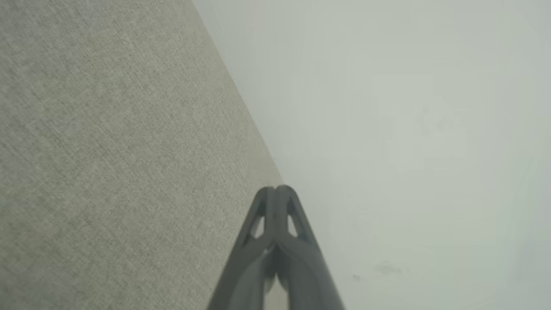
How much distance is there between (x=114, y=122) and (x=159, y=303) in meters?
0.116

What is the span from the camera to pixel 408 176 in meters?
0.687

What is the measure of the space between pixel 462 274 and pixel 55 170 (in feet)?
3.235

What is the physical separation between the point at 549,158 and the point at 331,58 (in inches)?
19.90

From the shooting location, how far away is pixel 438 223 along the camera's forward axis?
0.752 metres

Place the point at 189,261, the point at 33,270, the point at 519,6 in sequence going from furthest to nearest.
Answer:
the point at 519,6 > the point at 189,261 > the point at 33,270

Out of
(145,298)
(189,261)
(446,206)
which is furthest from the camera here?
(446,206)

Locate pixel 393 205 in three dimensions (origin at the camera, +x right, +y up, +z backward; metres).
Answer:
(0.280, -0.120, -0.737)

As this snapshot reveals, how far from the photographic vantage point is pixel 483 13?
503mm

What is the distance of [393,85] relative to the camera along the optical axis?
22.93 inches

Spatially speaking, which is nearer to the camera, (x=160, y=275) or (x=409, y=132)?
(x=160, y=275)

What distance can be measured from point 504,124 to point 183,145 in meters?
0.623

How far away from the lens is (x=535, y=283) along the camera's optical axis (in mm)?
752

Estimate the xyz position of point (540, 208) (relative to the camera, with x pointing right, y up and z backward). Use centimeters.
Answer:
(61.8, -12.5, -69.4)

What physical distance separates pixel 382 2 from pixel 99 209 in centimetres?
51.2

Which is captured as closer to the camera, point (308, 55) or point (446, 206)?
point (308, 55)

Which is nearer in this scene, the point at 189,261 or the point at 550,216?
the point at 189,261

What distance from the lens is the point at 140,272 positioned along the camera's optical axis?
0.187 m

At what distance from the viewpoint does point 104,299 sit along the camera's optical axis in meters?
0.163

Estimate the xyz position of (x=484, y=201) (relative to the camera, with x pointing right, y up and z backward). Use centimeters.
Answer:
(48.0, -10.6, -70.0)

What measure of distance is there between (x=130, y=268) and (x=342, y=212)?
641 millimetres

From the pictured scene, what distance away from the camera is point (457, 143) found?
63.0 cm

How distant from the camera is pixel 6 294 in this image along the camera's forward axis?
0.412 ft
